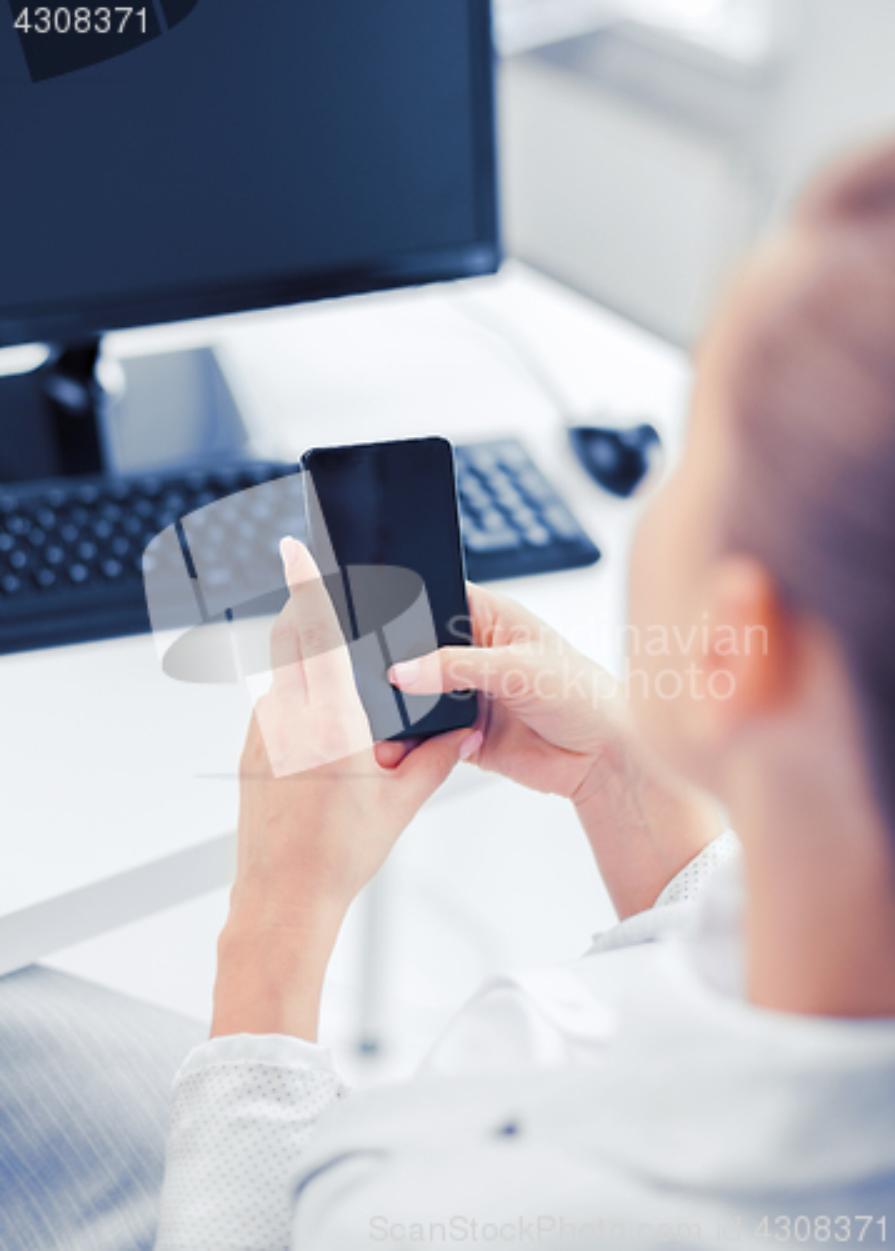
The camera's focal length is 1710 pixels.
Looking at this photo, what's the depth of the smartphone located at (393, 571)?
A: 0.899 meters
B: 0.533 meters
A

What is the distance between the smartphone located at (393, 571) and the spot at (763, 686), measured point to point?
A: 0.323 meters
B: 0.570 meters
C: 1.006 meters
A

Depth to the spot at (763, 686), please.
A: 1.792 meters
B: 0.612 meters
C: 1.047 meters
B

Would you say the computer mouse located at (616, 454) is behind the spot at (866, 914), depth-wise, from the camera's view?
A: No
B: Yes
B

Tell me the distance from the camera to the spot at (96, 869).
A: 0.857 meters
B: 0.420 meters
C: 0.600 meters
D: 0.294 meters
A

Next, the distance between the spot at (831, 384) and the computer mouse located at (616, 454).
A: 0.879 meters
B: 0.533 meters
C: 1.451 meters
B

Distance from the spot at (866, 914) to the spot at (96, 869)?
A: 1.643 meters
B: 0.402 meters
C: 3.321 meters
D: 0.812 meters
B

